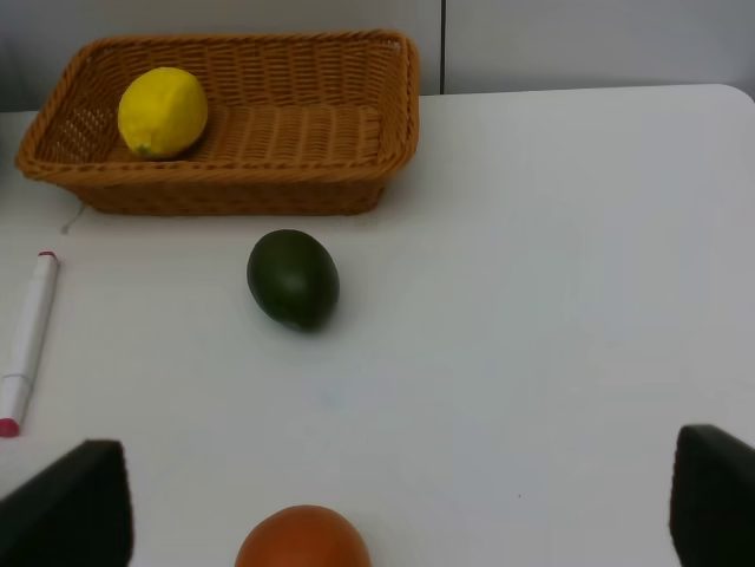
If the marker at column 27, row 336 were nudged slightly to the right from the camera's view, would the marker at column 27, row 336 and the green fruit at column 293, row 278 end up closer together or further apart?
[A] closer together [B] further apart
[A] closer together
Trimming the image upward from its lower edge, which of the orange-red fruit at column 304, row 539 or the green fruit at column 293, row 278 is the first to be trimmed off?
[A] the green fruit [B] the orange-red fruit
[B] the orange-red fruit
For a person facing the camera, which one is on their right, the marker at column 27, row 336 or the orange-red fruit at column 304, row 539?
[A] the marker [B] the orange-red fruit
[A] the marker
In a camera coordinate system whose z axis points into the scene, would the orange-red fruit at column 304, row 539 sit at a lower z than the marker at column 27, row 336?
[A] yes [B] no
[A] yes
In the camera image, with column numbers increasing rightward, does the green fruit at column 293, row 278 have a smaller or larger column number than the gripper?
[A] smaller [B] larger
[A] smaller
